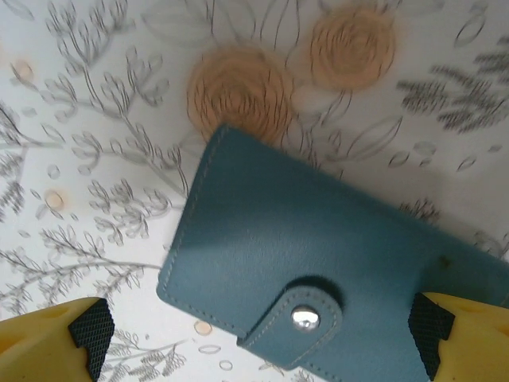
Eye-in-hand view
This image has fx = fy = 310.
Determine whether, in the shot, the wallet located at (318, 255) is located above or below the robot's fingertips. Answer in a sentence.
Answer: In the shot, the wallet located at (318, 255) is above the robot's fingertips.
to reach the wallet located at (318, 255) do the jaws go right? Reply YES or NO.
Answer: YES.
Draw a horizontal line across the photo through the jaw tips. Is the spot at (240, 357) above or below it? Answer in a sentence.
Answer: The spot at (240, 357) appears below the jaw tips in the photo.
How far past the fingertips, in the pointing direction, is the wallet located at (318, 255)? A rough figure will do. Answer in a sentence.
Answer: Only counting the approach direction, the wallet located at (318, 255) is forward of the fingertip plane by 2 centimeters.
